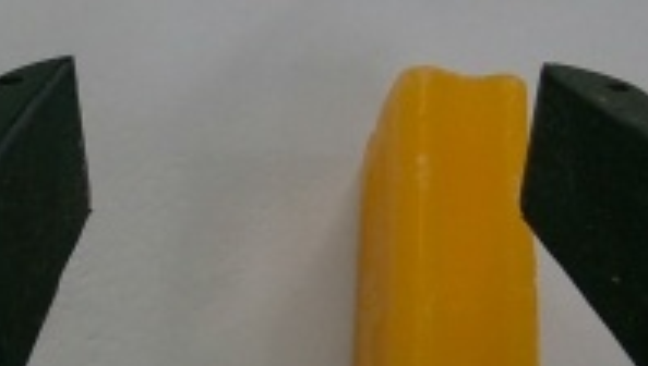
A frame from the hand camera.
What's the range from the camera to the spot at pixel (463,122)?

16.1 centimeters.

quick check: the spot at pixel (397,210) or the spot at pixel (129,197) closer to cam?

The spot at pixel (397,210).

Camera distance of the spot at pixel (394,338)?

15.2 centimeters.

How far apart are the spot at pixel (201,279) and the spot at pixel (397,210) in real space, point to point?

7.5 centimeters.

